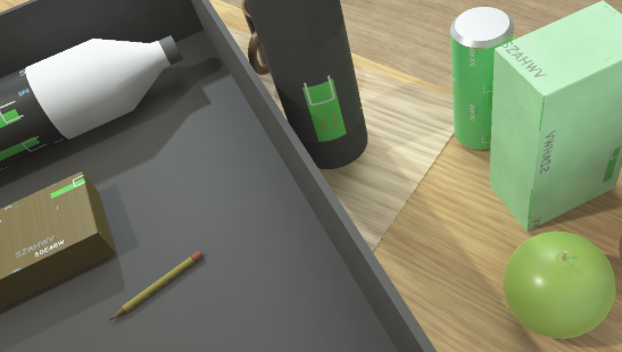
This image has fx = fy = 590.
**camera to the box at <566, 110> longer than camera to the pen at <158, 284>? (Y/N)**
N.

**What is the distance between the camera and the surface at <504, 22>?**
About 49 cm.

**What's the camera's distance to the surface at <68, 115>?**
About 67 cm.

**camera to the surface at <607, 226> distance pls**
About 50 cm.

